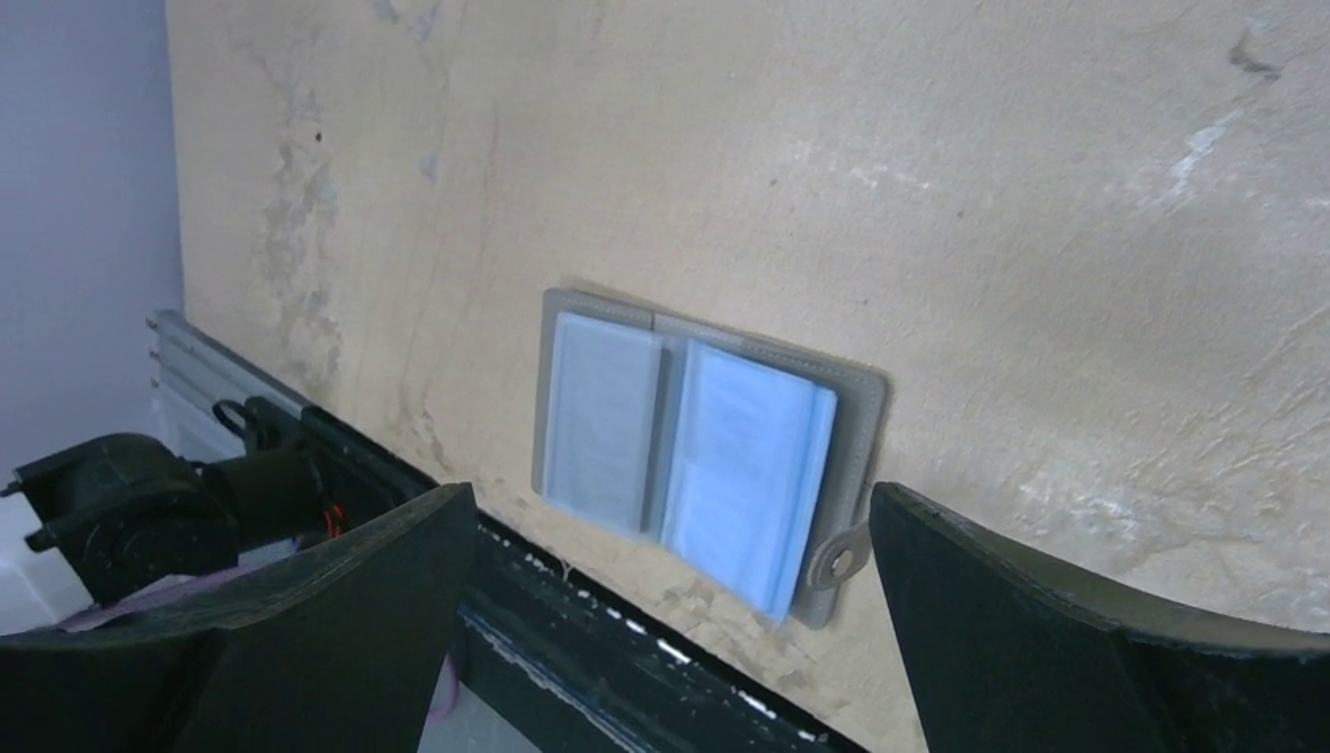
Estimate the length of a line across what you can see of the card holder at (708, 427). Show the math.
Physical size ≈ 9.8 cm
Edges: (672, 549), (733, 333)
Size in pixels = √((733 − 672)² + (549 − 333)²) = 224 px
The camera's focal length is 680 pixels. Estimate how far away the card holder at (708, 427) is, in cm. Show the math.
Distance from the camera = focal length × physical size / size in pixels = 680 × 9.8 / 224 = 29.8 cm
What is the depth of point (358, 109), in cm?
39.3
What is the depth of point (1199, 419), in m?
0.19
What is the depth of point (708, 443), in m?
0.28
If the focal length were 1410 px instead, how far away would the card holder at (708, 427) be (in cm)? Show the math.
Distance from the camera = focal length × physical size / size in pixels = 1410 × 9.8 / 224 = 61.7 cm
